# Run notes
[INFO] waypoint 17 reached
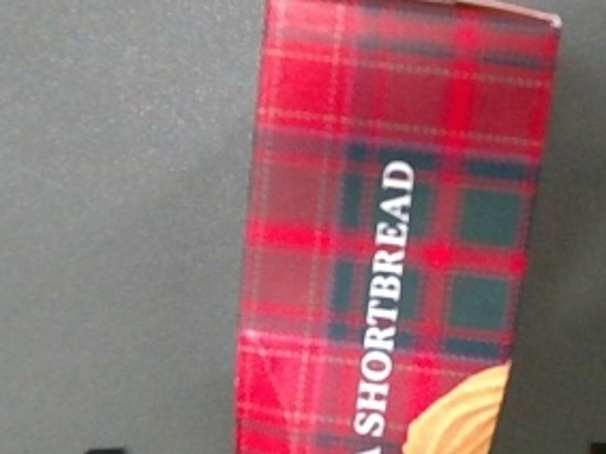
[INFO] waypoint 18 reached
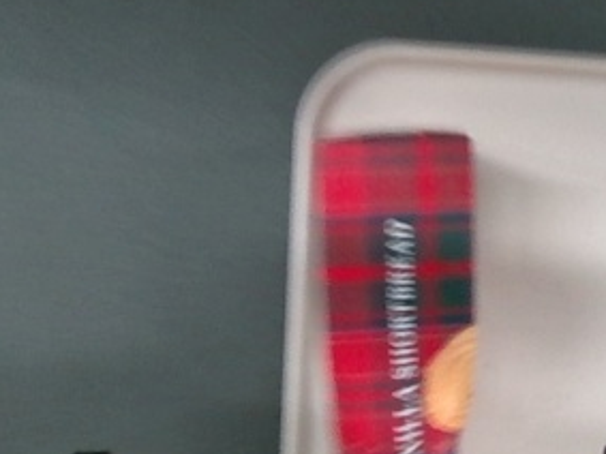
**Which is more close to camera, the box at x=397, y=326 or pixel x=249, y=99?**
The nearer one is the box at x=397, y=326.

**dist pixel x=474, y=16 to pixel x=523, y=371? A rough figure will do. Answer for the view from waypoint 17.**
5 in or so.

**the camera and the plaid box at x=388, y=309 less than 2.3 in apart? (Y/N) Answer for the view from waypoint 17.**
N

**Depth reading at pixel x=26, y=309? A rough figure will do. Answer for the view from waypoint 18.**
13 in from the camera.

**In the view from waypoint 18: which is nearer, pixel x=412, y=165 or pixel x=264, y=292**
I'd say pixel x=412, y=165.

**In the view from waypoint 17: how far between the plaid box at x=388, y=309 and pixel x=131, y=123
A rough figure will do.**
Roughly 5 in in a straight line.

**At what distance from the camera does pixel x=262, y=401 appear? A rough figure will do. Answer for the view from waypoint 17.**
Its depth is about 5 in.

